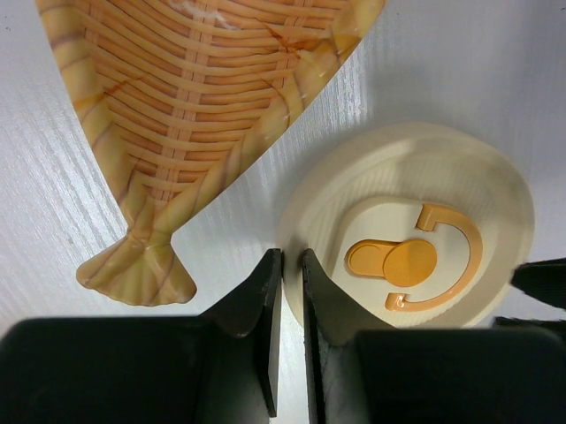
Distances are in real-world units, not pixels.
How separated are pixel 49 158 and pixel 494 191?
0.182 m

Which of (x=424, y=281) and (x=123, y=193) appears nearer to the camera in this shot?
(x=123, y=193)

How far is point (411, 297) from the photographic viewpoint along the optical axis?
16.0cm

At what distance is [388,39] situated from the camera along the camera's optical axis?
0.420 ft

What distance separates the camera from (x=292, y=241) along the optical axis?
141 mm

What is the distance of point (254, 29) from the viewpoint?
0.356 ft

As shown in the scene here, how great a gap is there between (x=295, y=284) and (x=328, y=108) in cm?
7.4

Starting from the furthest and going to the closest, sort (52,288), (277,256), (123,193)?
(52,288), (277,256), (123,193)

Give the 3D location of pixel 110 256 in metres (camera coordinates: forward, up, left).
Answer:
(0.093, -0.012, 0.048)

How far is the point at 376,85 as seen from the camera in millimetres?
135

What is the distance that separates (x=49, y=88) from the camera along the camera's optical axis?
4.73 inches

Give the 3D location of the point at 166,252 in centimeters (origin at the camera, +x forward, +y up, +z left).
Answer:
(9.7, -1.1, 3.4)

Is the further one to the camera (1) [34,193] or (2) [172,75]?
(1) [34,193]

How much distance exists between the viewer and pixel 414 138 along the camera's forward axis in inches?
5.25

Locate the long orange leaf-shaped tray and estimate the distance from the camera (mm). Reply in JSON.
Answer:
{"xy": [204, 98], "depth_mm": 108}

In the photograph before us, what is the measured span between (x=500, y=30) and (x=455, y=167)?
0.054m

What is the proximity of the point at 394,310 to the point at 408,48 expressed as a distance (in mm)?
114

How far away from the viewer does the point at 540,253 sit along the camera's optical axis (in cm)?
18.5
